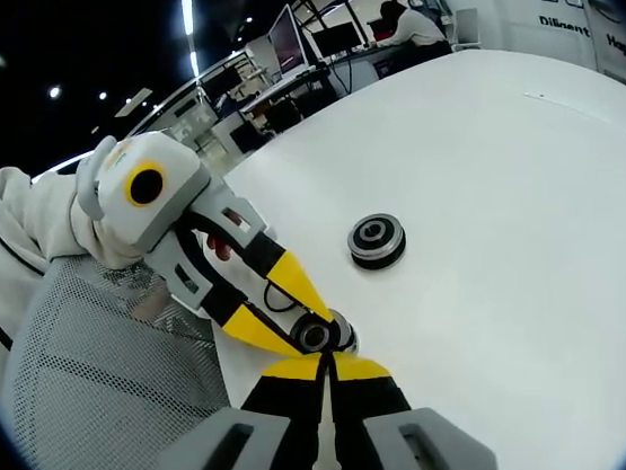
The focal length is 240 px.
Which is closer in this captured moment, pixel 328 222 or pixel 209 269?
pixel 209 269

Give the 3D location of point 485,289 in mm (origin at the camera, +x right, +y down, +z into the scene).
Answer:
(106, 33, 117)

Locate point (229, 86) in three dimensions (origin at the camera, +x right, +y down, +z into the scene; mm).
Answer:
(-1227, -2185, 2861)

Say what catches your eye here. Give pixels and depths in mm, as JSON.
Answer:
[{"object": "held wheel", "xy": [315, 331], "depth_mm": 136}]

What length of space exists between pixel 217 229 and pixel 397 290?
127mm

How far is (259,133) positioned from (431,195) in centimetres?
381.0

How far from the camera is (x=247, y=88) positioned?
3.546 metres

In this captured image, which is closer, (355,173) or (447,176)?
(447,176)

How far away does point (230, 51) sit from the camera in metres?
3.733

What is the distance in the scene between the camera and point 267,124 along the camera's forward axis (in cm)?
347.2

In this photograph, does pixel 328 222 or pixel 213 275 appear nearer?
pixel 213 275

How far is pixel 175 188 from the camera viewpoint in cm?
13.6

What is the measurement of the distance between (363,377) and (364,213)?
0.526ft

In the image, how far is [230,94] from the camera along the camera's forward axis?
120.47 inches

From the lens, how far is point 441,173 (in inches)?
8.11

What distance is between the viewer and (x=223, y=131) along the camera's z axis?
3363mm

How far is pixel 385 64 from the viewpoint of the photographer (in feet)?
5.184

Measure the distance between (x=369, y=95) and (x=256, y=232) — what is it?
1.752 ft
